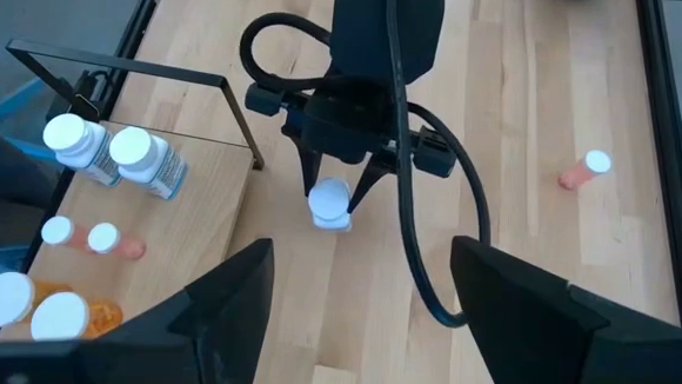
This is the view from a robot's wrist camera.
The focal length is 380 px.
[request] Sharing only one half of the picture, right or left, which half would mostly leave out the white-capped bottle at (78, 138)?
[reply] right
[request] If I rotate the picture 90 degrees clockwise, is the gripper above or below the broad white cap at (7, 292)?
[reply] below
